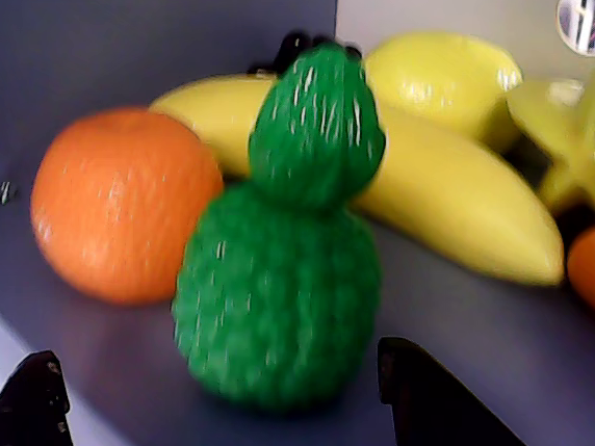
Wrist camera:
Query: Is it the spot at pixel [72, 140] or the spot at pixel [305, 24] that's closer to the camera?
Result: The spot at pixel [72, 140]
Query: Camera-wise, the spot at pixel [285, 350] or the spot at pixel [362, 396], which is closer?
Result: The spot at pixel [285, 350]
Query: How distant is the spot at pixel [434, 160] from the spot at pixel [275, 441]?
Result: About 9.5 cm
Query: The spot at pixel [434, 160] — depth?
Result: About 19.5 cm
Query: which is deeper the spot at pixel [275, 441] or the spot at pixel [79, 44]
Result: The spot at pixel [79, 44]
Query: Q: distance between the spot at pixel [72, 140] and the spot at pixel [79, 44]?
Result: About 9.8 cm
